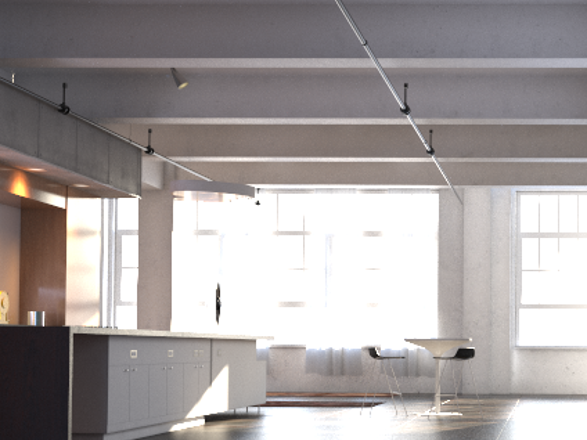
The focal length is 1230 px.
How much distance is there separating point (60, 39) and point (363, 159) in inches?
248

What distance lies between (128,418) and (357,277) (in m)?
12.2

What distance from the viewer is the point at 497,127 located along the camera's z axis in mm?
16909

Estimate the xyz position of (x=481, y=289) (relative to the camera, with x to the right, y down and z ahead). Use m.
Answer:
(3.38, 1.25, 22.15)

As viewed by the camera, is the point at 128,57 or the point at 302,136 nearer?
the point at 128,57

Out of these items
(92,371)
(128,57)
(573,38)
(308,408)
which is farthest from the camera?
(308,408)

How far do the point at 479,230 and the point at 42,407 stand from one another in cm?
1405

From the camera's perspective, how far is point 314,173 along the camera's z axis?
799 inches

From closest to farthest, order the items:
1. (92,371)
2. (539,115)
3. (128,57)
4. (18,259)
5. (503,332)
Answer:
(92,371) → (128,57) → (539,115) → (18,259) → (503,332)

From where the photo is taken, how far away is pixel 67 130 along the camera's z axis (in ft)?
45.9

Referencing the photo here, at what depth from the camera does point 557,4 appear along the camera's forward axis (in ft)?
36.4

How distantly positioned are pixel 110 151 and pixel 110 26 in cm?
349

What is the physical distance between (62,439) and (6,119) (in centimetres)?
432

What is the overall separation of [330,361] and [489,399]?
12.7 ft

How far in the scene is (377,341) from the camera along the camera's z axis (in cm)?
2268

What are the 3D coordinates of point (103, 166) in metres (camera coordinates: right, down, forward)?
(-2.17, -0.60, 15.01)

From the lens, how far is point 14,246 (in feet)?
49.7

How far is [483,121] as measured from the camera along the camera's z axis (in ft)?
46.6

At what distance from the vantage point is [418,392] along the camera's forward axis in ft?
73.2

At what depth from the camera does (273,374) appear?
2288 centimetres

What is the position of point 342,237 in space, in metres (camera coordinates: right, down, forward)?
(0.90, 0.32, 22.90)

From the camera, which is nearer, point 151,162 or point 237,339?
point 237,339

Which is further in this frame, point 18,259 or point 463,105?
point 18,259
